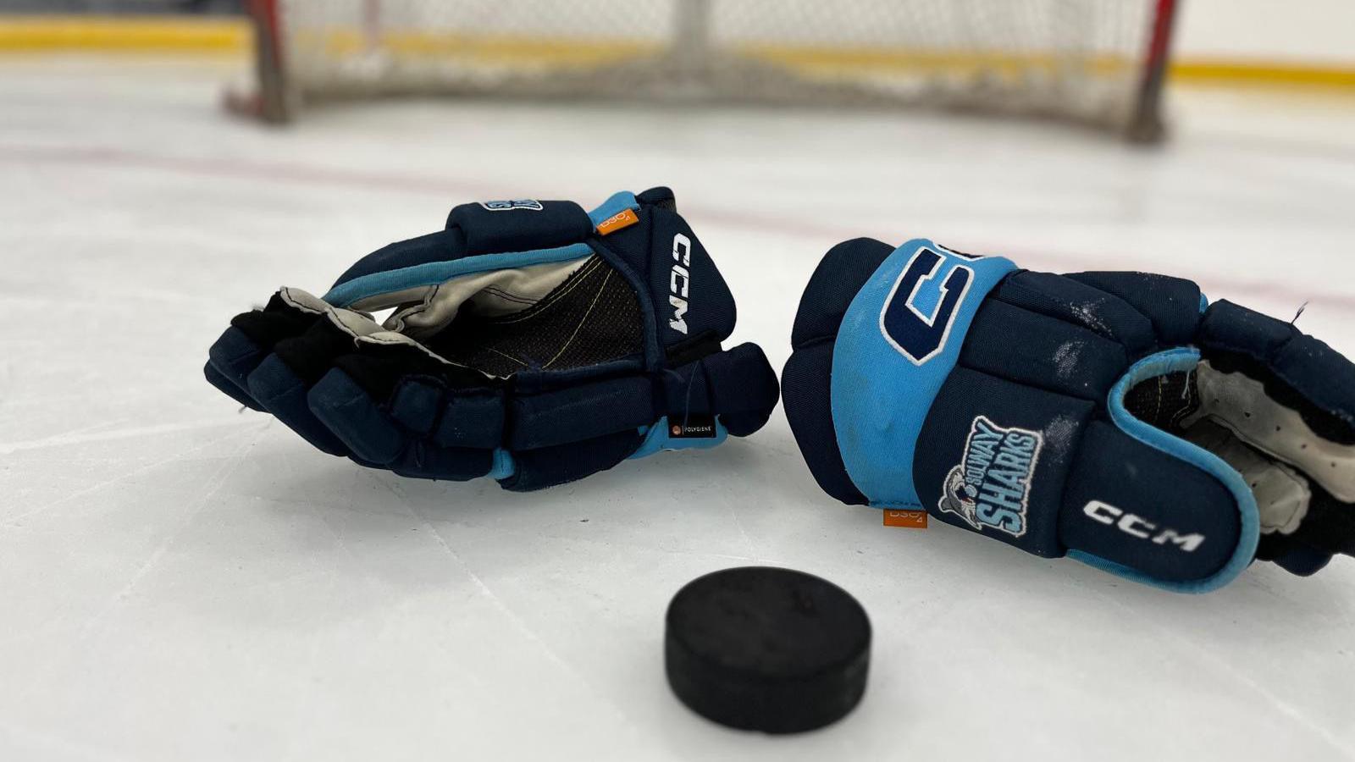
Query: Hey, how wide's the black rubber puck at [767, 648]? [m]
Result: 0.081 m
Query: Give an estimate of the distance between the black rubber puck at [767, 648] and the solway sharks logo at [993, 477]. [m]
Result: 0.152 m
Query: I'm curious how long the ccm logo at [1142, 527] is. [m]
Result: 0.053 m
